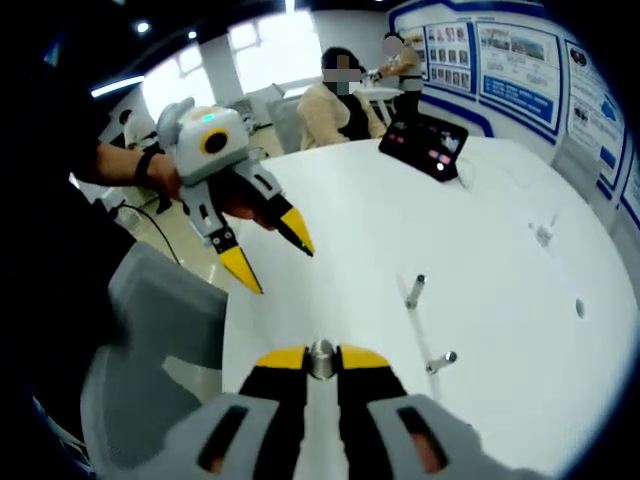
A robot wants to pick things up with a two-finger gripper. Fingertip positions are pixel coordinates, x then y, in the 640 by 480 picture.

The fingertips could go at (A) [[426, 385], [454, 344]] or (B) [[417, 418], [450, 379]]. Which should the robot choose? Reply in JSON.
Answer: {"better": "A", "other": "misses"}

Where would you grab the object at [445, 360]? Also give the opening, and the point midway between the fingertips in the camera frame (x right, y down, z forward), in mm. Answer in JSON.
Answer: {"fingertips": [[434, 350], [446, 376]], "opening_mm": 33, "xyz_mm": [117, 116, 163]}

